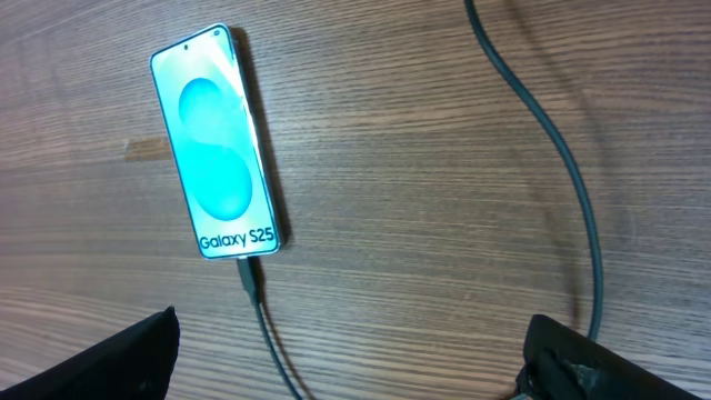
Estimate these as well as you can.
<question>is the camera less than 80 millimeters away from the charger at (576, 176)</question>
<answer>Nope</answer>
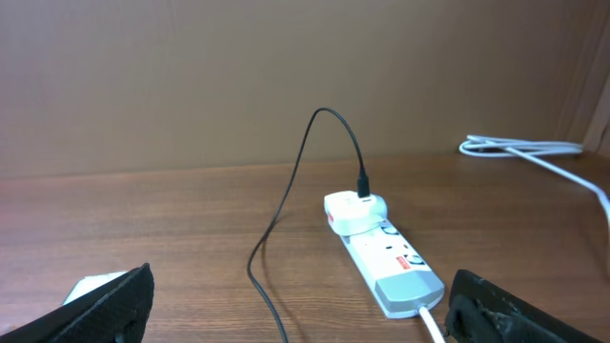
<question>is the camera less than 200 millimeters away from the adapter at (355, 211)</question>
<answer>Nope</answer>
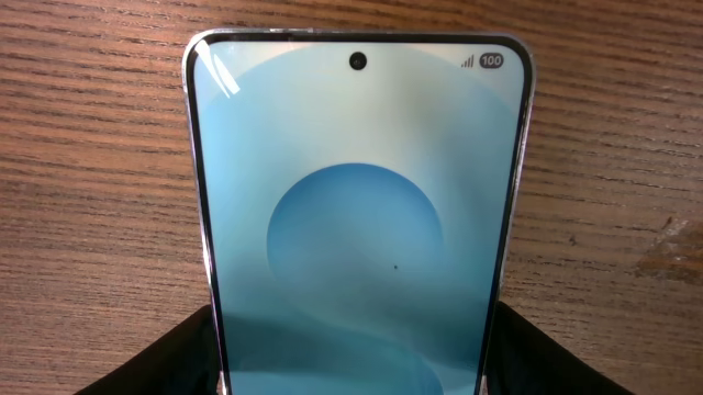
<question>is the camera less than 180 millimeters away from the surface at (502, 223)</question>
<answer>Yep</answer>
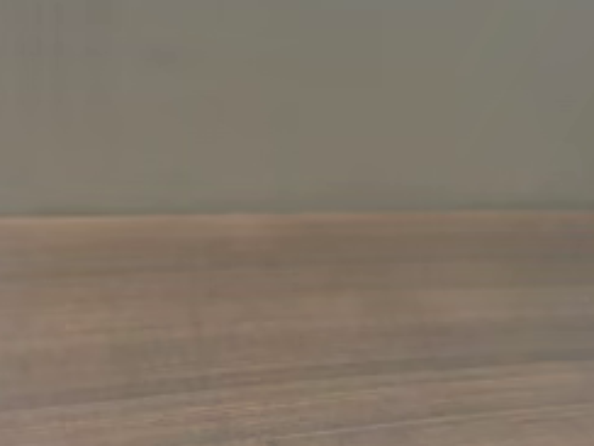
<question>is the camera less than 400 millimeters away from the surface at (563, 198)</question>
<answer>Nope</answer>
